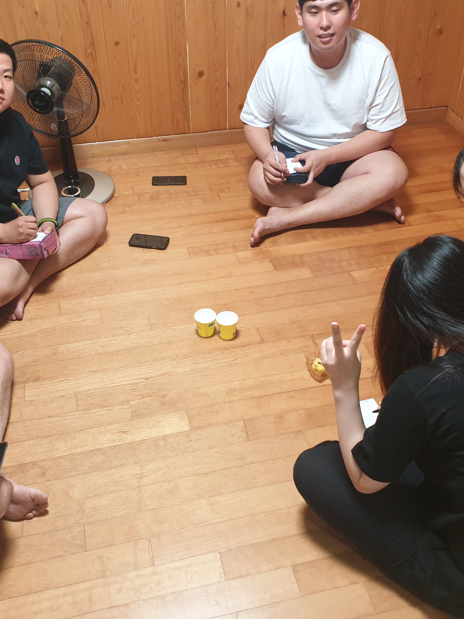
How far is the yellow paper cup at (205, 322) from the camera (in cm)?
214.3
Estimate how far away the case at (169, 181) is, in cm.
299.9
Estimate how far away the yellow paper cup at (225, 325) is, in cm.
213.3
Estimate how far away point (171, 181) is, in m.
2.994
